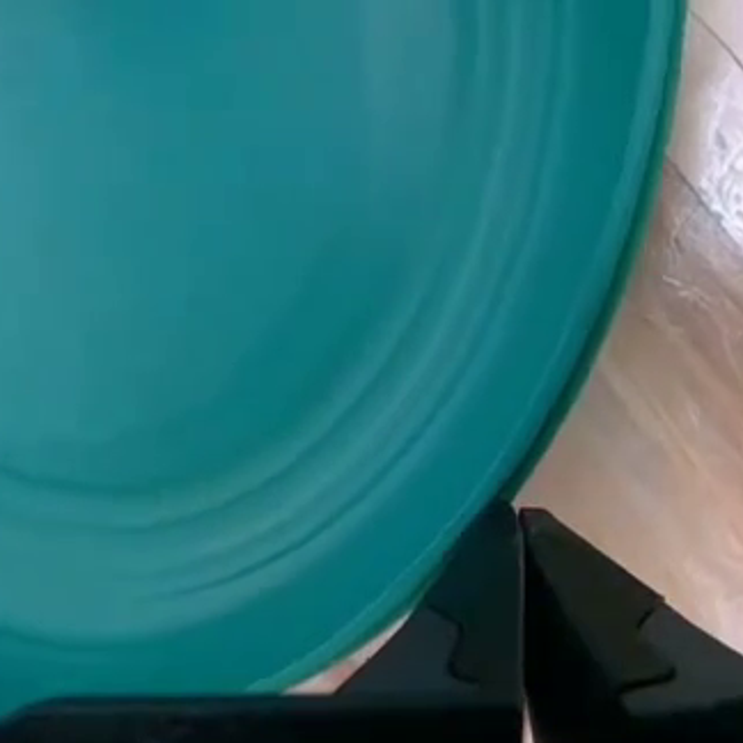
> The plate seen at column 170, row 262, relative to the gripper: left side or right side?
left
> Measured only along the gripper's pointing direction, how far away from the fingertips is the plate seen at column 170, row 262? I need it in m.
0.053 m
